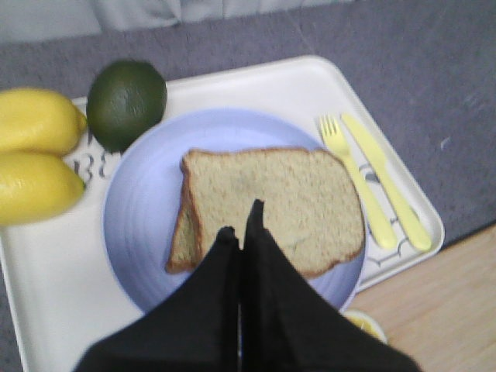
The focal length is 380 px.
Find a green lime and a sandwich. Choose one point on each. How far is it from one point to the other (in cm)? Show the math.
Green lime: at (125, 105), depth ≈ 31.3 cm
Sandwich: at (273, 208), depth ≈ 29.2 cm
Offset across the image ≈ 14.6 cm
Depth offset = 31.3 - 29.2 = 2.1 cm
Total distance = √(offset across the image² + depth offset²) = √(14.6² + 2.1²) = 14.8 cm
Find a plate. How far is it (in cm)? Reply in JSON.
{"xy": [143, 210], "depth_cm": 33.4}
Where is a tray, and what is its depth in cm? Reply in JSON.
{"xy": [46, 271], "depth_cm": 29.5}
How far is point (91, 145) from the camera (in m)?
0.352
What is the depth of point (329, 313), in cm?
7.1
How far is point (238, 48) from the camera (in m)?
0.455
